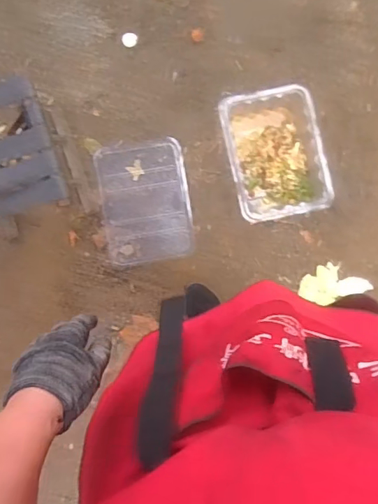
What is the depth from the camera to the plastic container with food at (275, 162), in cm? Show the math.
Opposite edges: (262, 90), (292, 216)
Actual span parallel to the image plane ≈ 34.2 cm
Span in the image = √((292 - 262)² + (216 - 90)²) = 130 px
Focal length ≈ 480 px
Depth = focal length · actual span / span in the image = 480 · 34.2 / 130 = 126.3 cm
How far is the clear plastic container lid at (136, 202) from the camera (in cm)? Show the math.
Opposite edges: (135, 144), (154, 261)
Actual span parallel to the image plane ≈ 32.3 cm
Span in the image = √((154 - 135)² + (261 - 144)²) = 119 px
Depth = focal length · actual span / span in the image = 480 · 32.3 / 119 = 130.3 cm
